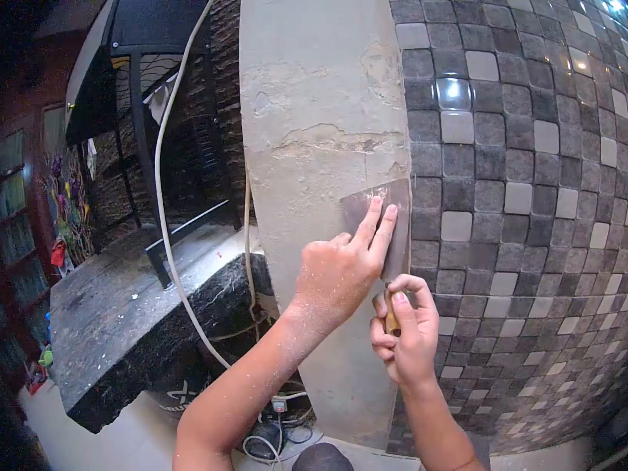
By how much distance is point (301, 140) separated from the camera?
12.81 inches

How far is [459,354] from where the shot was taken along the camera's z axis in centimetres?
32.1

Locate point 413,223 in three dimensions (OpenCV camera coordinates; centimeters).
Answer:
(12.7, -1.5, 28.8)

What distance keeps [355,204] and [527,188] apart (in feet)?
0.76

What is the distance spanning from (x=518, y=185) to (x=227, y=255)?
1.636ft

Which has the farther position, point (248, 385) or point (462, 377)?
point (462, 377)

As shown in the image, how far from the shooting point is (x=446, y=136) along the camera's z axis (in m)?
0.23

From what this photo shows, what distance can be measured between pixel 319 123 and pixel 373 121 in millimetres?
75

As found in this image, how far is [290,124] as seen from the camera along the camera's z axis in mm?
323

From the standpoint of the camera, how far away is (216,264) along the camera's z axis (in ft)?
1.43

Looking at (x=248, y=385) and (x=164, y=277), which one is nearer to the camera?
(x=248, y=385)

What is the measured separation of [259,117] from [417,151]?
239mm

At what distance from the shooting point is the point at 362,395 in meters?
0.49

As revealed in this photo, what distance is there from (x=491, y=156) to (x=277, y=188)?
30.5 cm

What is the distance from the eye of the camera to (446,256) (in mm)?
282

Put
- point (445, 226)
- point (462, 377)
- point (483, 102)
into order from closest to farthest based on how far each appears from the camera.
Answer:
point (483, 102)
point (445, 226)
point (462, 377)

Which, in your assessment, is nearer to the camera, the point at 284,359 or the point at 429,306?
the point at 284,359

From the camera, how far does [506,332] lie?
269 millimetres

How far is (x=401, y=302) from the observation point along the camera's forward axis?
24.5 centimetres

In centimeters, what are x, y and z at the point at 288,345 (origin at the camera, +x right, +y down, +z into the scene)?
(-2.8, 11.1, 22.5)

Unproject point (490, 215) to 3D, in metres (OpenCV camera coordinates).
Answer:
(0.215, -0.025, 0.236)

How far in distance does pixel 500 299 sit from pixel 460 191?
175 mm

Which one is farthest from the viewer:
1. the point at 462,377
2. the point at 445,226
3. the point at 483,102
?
the point at 462,377
